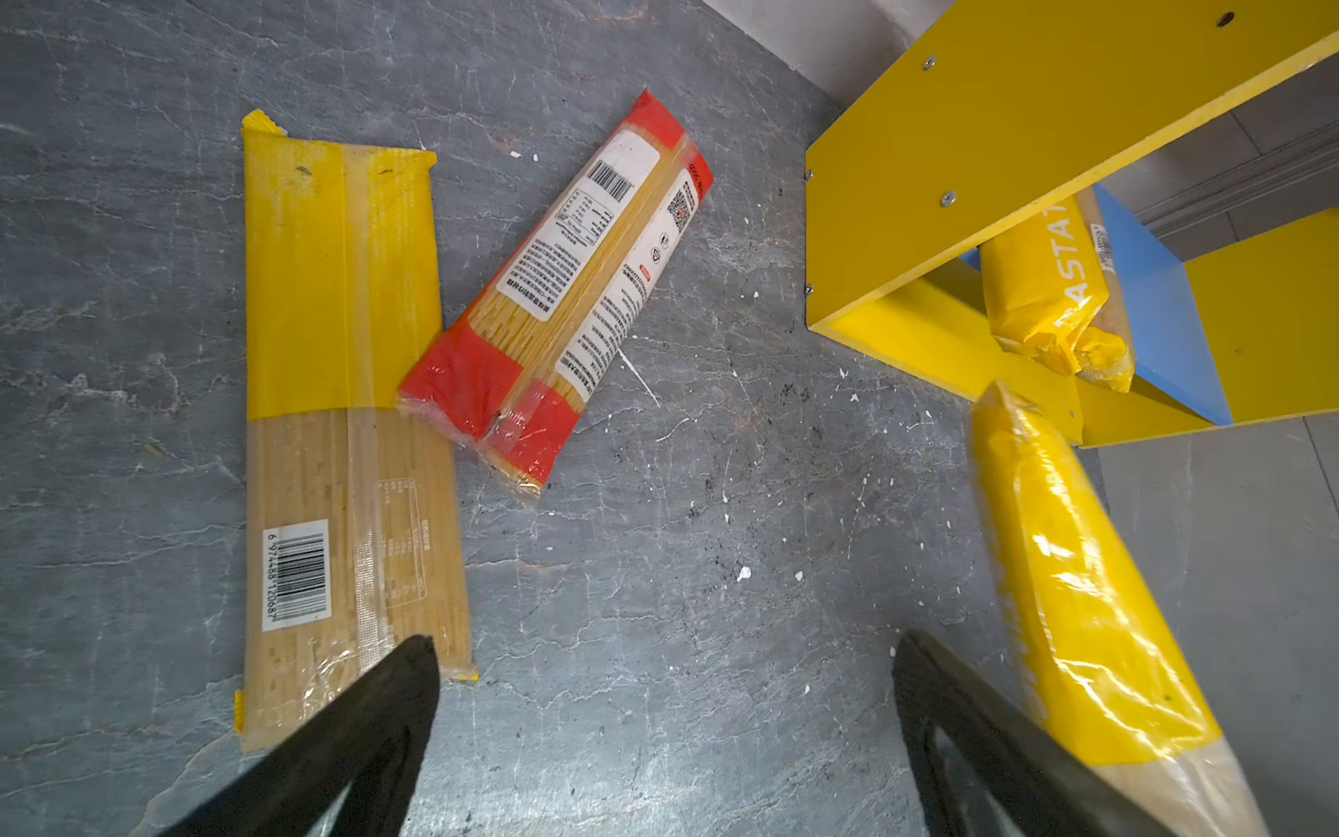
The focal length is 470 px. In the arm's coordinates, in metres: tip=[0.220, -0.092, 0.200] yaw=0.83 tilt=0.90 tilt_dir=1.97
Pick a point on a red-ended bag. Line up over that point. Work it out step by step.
Red-ended bag: at (572, 290)
Spot straight below the gripper: (498, 605)
Error right in the picture ≈ 0.021 m
Error up in the picture ≈ 0.172 m
Picture right, in the arm's axes = (cos(yaw), sin(yaw)) = (cos(0.83), sin(0.83)) = (0.675, 0.738)
Picture up, in the arm's axes = (-sin(yaw), cos(yaw)) = (-0.738, 0.675)
Move = error right · picture right + error up · picture up = 0.021 · (0.675, 0.738) + 0.172 · (-0.738, 0.675) = (-0.113, 0.132) m
Target = tip + move = (0.220, -0.092) + (-0.113, 0.132) = (0.107, 0.040) m
Distance to move = √((-0.113)² + 0.132²) = 0.174 m
Lined up before the move (within 0.02 m)? 0.174 ≥ 0.02, so no
